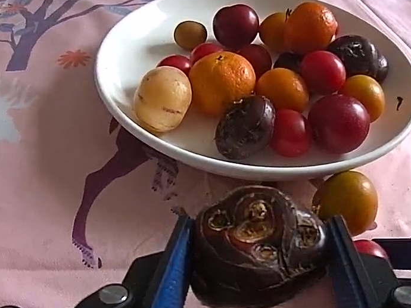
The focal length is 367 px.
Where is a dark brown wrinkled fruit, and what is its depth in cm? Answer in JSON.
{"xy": [259, 255], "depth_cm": 10.0}
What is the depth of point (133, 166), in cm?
22.7
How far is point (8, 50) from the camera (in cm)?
31.2
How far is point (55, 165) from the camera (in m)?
0.22
